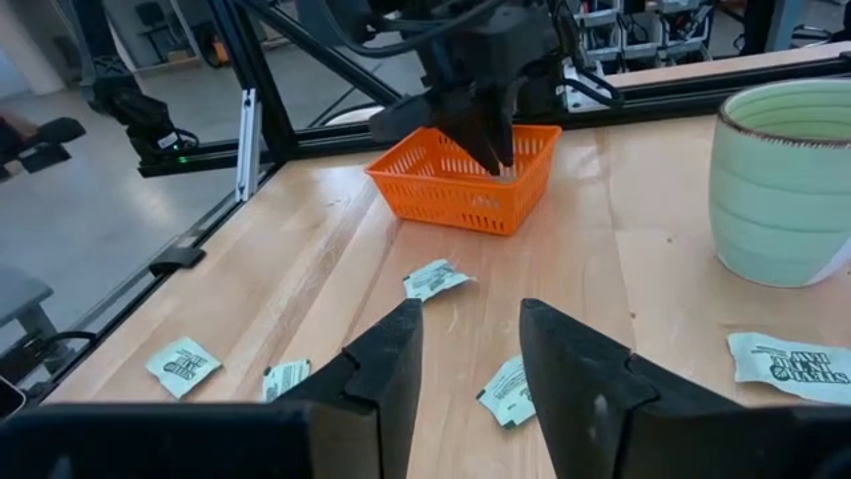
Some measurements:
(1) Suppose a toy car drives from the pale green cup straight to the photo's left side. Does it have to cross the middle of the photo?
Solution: yes
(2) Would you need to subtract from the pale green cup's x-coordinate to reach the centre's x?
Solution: yes
